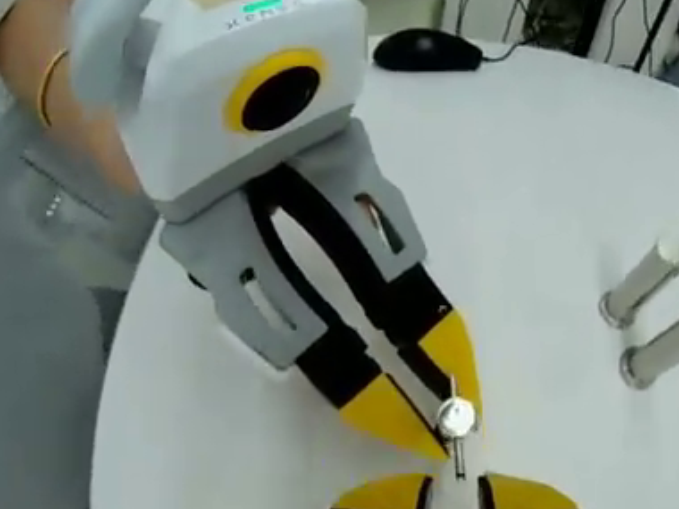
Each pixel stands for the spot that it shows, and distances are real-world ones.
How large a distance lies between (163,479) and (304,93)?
19.7cm

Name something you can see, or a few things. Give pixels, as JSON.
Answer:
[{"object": "cotter pin", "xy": [460, 452]}]

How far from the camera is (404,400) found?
0.120 m

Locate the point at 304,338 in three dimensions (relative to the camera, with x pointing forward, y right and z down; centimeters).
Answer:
(12.0, -1.2, 2.6)

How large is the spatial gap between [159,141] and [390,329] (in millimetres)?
98

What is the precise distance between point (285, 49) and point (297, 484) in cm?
17.3

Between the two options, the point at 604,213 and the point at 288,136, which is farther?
the point at 604,213

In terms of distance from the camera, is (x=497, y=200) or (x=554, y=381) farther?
(x=497, y=200)

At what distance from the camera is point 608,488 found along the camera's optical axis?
0.124 meters

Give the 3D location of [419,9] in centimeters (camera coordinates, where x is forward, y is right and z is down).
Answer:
(230.3, 42.8, -179.3)

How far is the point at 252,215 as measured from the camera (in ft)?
0.415

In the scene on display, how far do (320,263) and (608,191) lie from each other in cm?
21.5

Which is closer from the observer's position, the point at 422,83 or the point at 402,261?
the point at 402,261

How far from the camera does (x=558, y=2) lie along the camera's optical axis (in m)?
1.585

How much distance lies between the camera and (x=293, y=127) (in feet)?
0.363

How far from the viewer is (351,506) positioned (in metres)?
0.079

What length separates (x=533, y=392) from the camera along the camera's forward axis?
0.162 m

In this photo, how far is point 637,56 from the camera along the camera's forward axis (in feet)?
4.162
